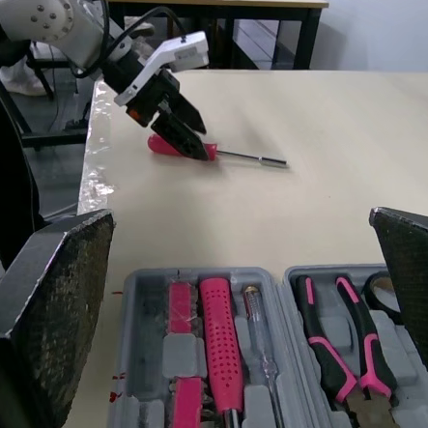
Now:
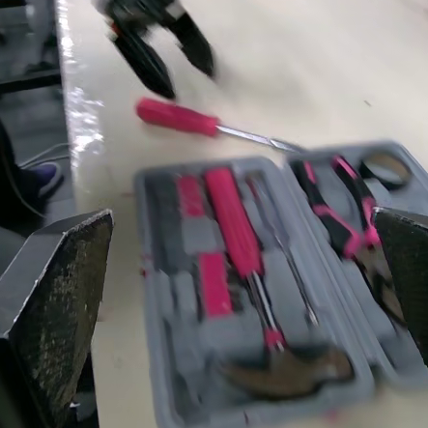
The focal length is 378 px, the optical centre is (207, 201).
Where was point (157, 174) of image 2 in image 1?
[152, 275]
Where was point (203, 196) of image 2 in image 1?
[193, 308]
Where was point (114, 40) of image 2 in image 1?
moved
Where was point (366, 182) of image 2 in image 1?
[372, 313]
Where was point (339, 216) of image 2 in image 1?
[336, 351]
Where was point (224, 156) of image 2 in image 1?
[223, 264]
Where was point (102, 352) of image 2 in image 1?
out of view
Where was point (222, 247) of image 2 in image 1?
[203, 373]
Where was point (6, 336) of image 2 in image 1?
on the gripper
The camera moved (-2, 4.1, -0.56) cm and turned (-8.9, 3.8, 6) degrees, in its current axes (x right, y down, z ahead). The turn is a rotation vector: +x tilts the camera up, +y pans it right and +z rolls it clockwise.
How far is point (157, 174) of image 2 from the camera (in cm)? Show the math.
Match in image 1: (152, 275)
Lens distortion: small
Without the rotation = (152, 275) rotated by (8.9, -3.8, -6) degrees = (132, 223)
Shift in y = 223 - 174 = 49 px
Pixels from centre = 223 - 201 = 22 px
Depth = (focal length × move down - pixels from centre × move ahead) / shift = (378 × 4.1 - 22 × (-0.56)) / 49 = (1549.8 - (-12.32)) / 49 = 1562.12 / 49 = 31.9 cm
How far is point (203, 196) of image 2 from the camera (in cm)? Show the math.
Match in image 1: (193, 308)
Lens distortion: small
Without the rotation = (193, 308) rotated by (8.9, -3.8, -6) degrees = (177, 249)
Shift in y = 249 - 196 = 53 px
Pixels from centre = 249 - 201 = 48 px
Depth = (focal length × move down - pixels from centre × move ahead) / shift = (378 × 4.1 - 48 × (-0.56)) / 53 = (1549.8 - (-26.88)) / 53 = 1576.68 / 53 = 29.7 cm
